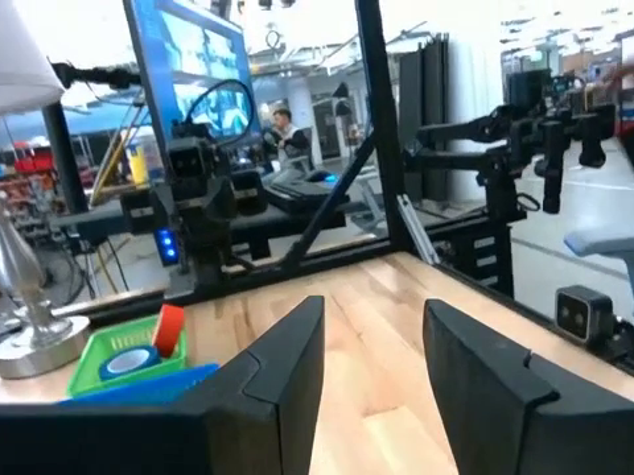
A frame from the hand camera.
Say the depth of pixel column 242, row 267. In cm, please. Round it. It's roughly 73 cm from the lens.
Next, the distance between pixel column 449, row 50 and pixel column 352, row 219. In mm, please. Estimated: 3078 mm.
